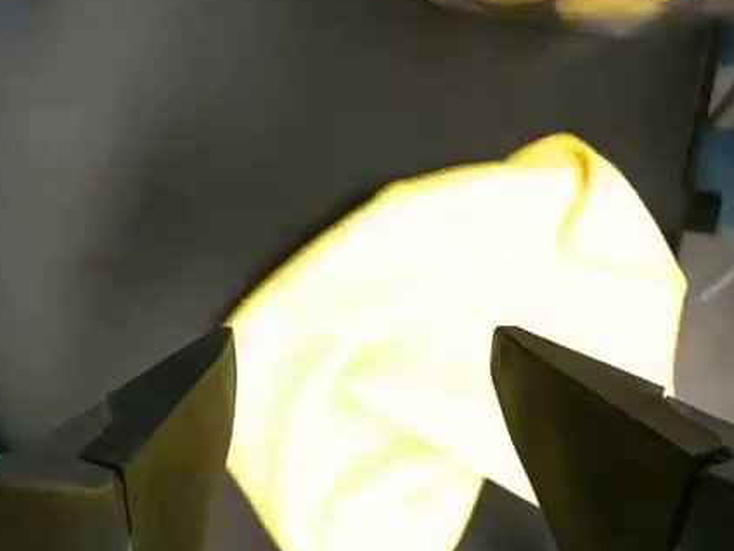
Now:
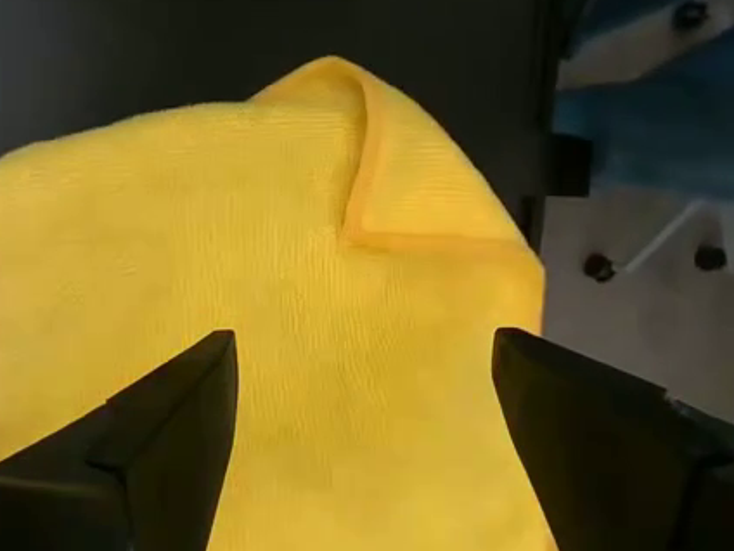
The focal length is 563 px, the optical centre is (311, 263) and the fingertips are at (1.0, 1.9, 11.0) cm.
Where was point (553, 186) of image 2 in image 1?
[688, 225]
